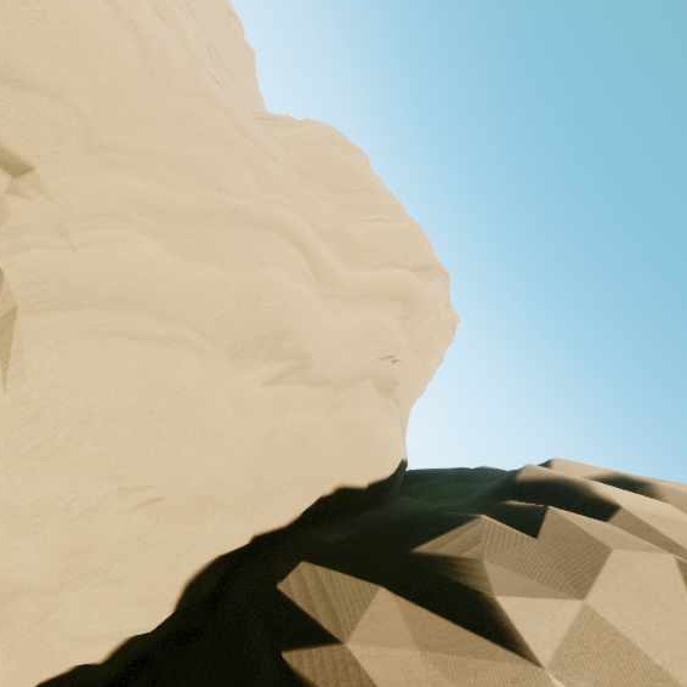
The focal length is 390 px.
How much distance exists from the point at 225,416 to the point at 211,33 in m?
16.1

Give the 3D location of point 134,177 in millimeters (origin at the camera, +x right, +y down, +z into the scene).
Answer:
(-3285, -2591, 6297)

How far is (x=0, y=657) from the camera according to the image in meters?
4.34

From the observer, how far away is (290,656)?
13.1ft

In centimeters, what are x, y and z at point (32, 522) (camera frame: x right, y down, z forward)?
(-353, 204, 440)

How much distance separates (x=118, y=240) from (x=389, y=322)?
4.75 m

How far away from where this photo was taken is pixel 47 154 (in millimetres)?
5963

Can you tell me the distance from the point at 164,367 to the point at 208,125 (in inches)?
195

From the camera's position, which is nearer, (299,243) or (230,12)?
(299,243)

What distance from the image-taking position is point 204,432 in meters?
5.35

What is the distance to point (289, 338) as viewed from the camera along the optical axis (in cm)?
628

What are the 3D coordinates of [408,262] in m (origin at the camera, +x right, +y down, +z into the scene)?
(1.50, -1.83, 8.96)

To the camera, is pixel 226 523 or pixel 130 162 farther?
pixel 130 162

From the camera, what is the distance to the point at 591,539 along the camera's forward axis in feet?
13.8

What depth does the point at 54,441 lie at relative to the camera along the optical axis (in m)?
4.53

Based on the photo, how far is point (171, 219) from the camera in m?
6.47

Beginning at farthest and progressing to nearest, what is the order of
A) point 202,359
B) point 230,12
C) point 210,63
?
point 230,12
point 210,63
point 202,359

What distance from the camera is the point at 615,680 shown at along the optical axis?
9.94 feet

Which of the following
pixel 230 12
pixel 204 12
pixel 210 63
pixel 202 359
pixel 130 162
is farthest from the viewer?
pixel 230 12

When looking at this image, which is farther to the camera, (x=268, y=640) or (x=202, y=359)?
(x=202, y=359)

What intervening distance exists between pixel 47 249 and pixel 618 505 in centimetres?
827

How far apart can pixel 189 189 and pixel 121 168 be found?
1004 mm

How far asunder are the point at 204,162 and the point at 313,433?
512 centimetres
